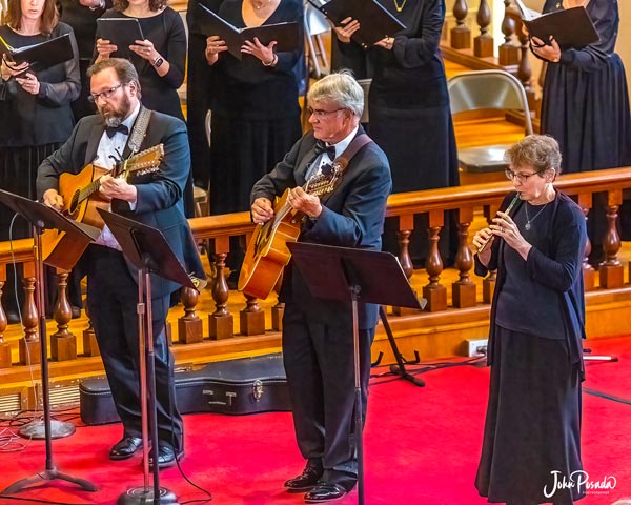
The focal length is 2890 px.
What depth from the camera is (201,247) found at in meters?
17.0

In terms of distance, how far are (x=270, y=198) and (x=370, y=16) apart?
338 centimetres

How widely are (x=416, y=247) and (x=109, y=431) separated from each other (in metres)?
3.57

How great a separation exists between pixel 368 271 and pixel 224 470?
2.41m

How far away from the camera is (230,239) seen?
16.1 m

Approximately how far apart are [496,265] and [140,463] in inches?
93.2

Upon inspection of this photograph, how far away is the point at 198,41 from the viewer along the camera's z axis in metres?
15.5

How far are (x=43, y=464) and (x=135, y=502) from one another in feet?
3.71

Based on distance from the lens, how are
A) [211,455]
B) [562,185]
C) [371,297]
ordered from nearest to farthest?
1. [371,297]
2. [211,455]
3. [562,185]

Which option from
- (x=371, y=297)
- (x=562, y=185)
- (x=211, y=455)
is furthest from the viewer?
(x=562, y=185)

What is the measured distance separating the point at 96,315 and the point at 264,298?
41.4 inches

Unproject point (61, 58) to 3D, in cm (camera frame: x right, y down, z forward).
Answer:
(-123, -94, 1395)

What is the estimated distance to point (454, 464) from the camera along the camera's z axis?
12.2m

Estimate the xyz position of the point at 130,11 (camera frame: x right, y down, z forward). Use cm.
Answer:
(-95, -125, 1490)

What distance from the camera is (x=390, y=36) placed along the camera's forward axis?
1494 centimetres

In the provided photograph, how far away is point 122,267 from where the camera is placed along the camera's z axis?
11.9 meters

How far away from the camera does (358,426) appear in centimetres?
1059

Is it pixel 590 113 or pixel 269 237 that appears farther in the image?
pixel 590 113

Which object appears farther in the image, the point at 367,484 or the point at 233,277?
the point at 233,277

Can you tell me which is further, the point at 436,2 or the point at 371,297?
the point at 436,2

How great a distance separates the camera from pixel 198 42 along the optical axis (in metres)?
15.5

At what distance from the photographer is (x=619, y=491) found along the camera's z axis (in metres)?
11.4

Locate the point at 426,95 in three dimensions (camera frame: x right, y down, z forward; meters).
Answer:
(0.61, -0.86, 15.77)
